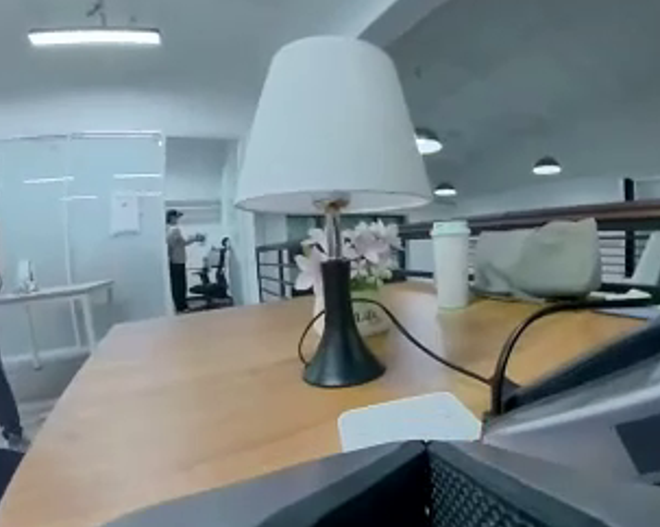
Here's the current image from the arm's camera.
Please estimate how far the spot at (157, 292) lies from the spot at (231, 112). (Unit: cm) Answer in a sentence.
In the real scene, the spot at (157, 292) and the spot at (231, 112) are separated by 235.2 cm, point to point.
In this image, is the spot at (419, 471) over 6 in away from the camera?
no
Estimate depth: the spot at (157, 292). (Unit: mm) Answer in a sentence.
The distance from the camera to the spot at (157, 292) is 3808 mm.
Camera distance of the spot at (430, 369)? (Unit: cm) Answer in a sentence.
From the lens, the spot at (430, 369) is about 35.7 cm away.
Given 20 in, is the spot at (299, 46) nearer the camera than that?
yes
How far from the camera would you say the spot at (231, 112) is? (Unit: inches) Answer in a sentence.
The z-distance from the camera to the spot at (231, 112) is 164.1 in.
